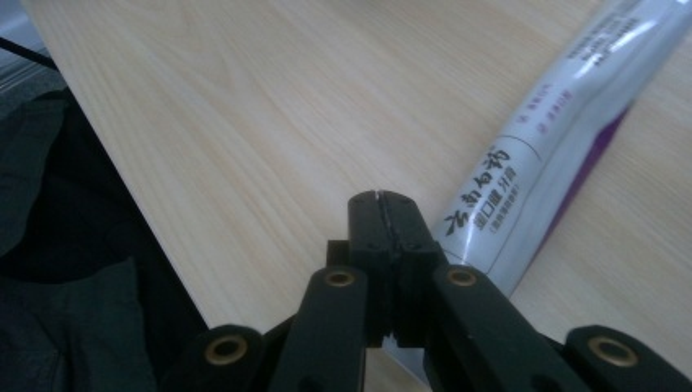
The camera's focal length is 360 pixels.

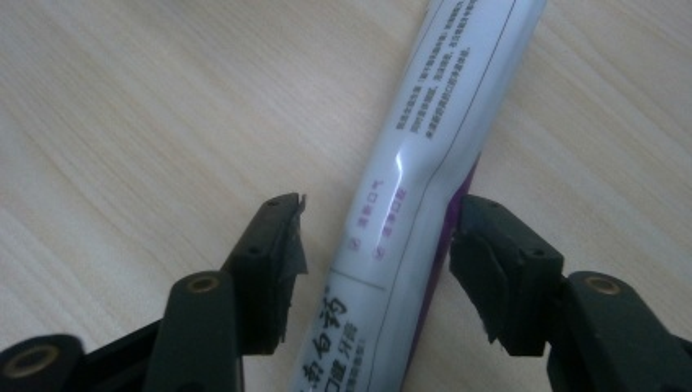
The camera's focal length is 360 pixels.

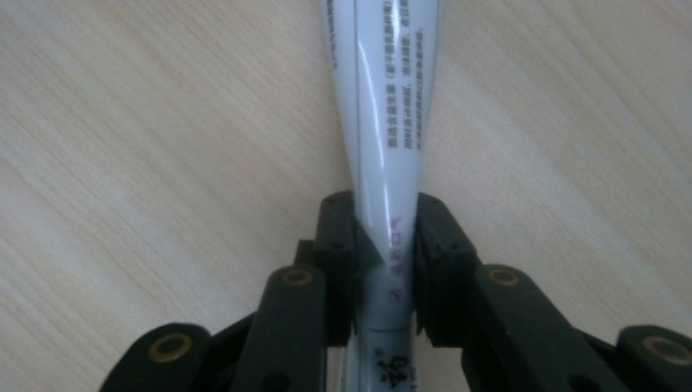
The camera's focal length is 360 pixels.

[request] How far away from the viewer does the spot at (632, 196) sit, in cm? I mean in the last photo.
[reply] ~11.9cm.
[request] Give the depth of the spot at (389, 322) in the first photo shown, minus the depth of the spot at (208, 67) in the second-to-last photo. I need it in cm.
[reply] -5.6cm.
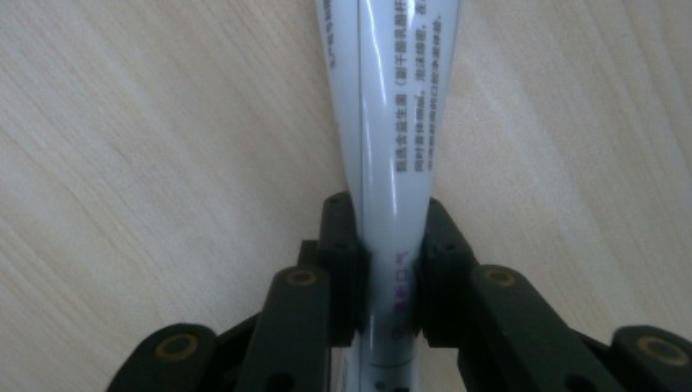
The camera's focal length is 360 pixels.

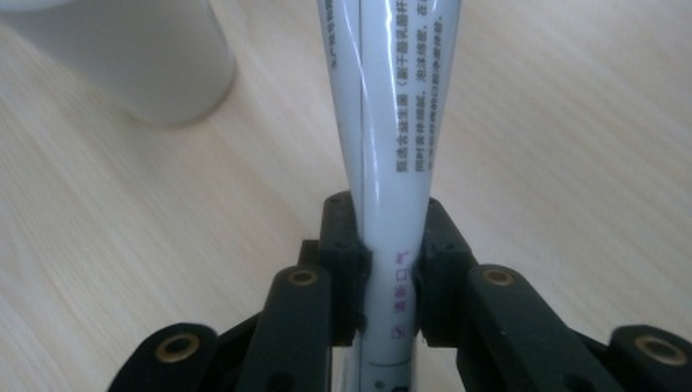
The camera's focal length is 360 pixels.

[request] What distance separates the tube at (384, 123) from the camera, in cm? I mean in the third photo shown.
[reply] ~7.7cm.
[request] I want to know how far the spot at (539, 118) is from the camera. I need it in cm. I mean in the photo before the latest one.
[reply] ~10.7cm.
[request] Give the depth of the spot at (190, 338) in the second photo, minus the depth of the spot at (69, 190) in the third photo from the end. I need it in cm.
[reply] -7.2cm.
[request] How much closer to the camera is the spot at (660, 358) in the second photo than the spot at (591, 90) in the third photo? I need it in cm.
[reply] 6.9cm.
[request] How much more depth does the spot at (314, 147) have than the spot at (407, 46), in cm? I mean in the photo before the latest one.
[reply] ~4.2cm.
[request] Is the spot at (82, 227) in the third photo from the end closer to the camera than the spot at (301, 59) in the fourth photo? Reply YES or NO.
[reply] NO.
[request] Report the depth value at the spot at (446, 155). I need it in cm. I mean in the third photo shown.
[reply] ~12.0cm.
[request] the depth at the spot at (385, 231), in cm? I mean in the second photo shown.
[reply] ~9.8cm.
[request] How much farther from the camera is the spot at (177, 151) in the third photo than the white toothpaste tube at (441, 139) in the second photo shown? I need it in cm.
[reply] 2.2cm.
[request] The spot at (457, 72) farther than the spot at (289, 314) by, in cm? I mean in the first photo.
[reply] ~3.6cm.
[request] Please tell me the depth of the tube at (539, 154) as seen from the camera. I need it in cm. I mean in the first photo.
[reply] ~13.1cm.
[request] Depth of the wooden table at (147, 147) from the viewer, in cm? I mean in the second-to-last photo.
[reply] ~10.7cm.
